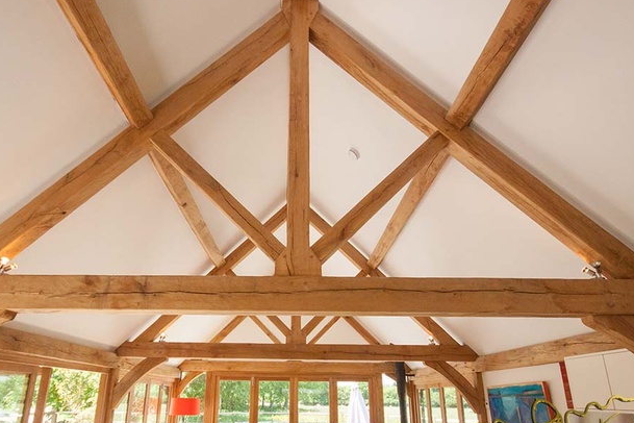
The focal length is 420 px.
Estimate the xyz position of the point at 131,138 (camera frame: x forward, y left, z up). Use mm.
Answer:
(3467, 1522, 593)

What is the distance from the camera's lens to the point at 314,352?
6939 mm

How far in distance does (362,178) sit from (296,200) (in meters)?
2.24

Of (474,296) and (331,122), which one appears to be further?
(331,122)

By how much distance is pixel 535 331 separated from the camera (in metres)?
5.09

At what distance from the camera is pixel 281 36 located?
391cm

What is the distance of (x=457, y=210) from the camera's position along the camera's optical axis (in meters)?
4.45

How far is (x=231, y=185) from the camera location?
5382mm

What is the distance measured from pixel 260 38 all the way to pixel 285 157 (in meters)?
1.75

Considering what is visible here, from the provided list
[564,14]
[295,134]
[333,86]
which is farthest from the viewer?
[333,86]

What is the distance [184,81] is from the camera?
376 centimetres

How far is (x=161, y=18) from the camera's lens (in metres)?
3.14

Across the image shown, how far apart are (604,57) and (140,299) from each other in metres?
3.29

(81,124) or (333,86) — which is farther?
(333,86)

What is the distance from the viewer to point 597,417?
3487 millimetres

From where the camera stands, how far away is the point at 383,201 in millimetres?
3718

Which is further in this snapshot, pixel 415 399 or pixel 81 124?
pixel 415 399

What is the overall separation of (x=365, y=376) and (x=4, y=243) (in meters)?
8.63

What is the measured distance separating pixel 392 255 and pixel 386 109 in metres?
2.60

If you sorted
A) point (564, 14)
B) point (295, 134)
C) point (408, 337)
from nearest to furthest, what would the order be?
1. point (564, 14)
2. point (295, 134)
3. point (408, 337)

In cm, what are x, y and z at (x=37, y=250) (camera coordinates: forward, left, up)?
(344, 235, -33)

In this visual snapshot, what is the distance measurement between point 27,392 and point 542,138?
5604 millimetres

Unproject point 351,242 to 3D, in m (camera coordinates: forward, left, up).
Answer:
(7.03, -0.55, -0.52)
